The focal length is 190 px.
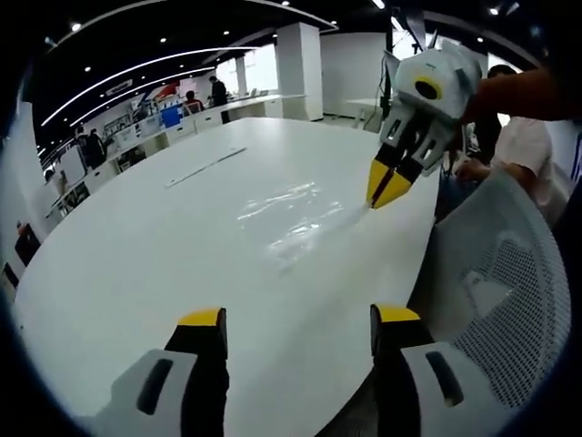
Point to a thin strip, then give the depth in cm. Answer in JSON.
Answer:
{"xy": [205, 167], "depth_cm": 52.2}

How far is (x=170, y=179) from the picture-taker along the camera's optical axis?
1.603 feet

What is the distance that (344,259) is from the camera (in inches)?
9.55

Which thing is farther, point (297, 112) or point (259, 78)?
point (259, 78)

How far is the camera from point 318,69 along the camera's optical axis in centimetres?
359.5

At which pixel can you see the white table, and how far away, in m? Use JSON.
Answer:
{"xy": [136, 264], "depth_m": 0.241}

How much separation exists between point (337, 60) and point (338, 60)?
23 millimetres

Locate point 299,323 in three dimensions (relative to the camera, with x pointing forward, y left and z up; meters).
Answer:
(0.180, -0.003, -0.108)

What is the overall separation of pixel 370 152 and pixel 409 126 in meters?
0.397

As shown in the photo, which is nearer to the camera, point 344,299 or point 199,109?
point 344,299

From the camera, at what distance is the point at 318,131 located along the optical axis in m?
0.741

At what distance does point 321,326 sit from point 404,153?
21.0cm

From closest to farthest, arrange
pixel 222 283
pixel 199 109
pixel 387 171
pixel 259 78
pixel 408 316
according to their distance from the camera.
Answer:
pixel 408 316
pixel 387 171
pixel 222 283
pixel 199 109
pixel 259 78

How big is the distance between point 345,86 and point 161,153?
4733 mm

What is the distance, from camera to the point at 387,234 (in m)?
0.270

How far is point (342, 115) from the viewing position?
4389 mm

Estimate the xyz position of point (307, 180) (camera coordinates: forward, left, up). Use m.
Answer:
(0.408, -0.024, 0.084)

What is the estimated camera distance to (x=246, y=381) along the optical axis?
0.429 ft

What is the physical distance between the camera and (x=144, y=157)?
3.304 metres

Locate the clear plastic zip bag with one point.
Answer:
(293, 221)
